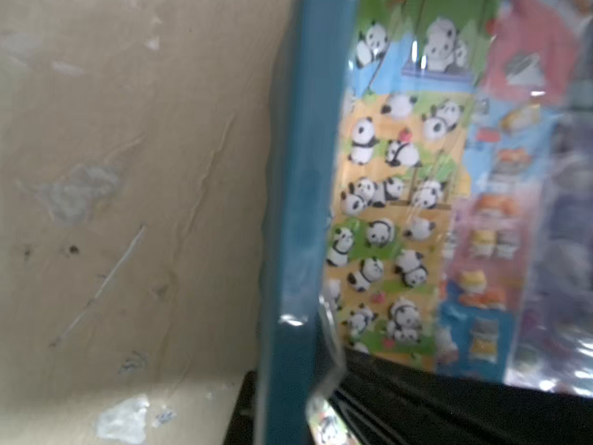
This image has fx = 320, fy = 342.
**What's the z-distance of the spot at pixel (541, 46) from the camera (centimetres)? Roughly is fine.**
10 cm

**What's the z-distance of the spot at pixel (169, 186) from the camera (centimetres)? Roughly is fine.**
9 cm

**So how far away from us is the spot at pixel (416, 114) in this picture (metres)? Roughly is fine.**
0.09 m

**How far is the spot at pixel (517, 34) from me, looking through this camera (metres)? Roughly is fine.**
0.09 m

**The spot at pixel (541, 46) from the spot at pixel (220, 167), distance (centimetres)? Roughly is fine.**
10 cm

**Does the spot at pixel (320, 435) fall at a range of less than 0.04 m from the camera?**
no

